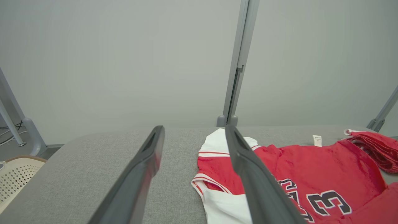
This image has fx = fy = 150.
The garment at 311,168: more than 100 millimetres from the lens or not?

Yes.

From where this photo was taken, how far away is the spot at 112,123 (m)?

Approximately 0.758 metres.

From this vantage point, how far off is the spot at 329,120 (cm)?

Approximately 92.0 centimetres.

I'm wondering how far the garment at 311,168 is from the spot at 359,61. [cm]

Approximately 81.3 centimetres.

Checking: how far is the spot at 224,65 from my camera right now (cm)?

Approximately 68.6 centimetres.

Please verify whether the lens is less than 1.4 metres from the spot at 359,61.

Yes.

